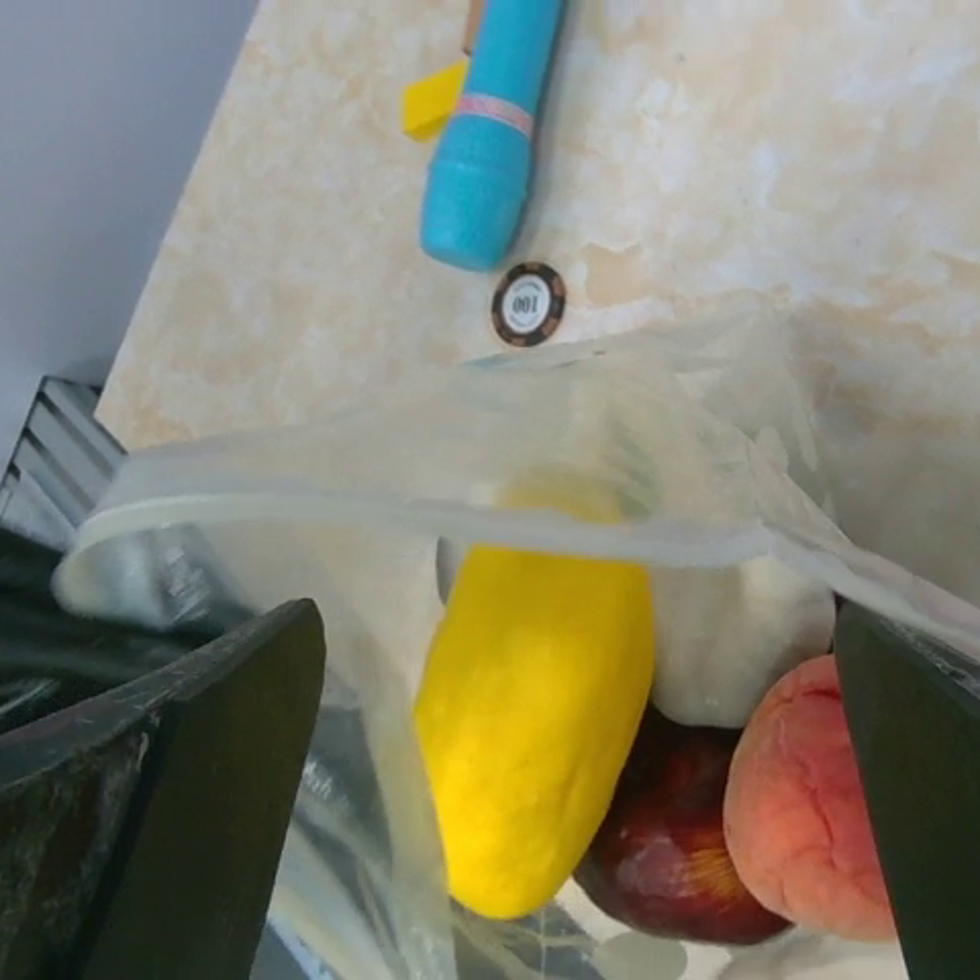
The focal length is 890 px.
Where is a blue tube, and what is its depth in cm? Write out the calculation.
Position in the image: (478, 168)
Opposite edges: (448, 122), (532, 138)
Span in pixels = sqrt((532 - 448)^2 + (138 - 122)^2) = 86 px
Real span ≈ 3.8 cm
Distance = focal length * real span / span in pixels = 890 * 3.8 / 86 = 39.3 cm
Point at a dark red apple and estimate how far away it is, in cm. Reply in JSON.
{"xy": [658, 878], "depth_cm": 23.4}
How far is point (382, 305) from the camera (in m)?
0.459
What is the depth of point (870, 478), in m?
0.325
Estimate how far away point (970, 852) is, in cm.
9.7
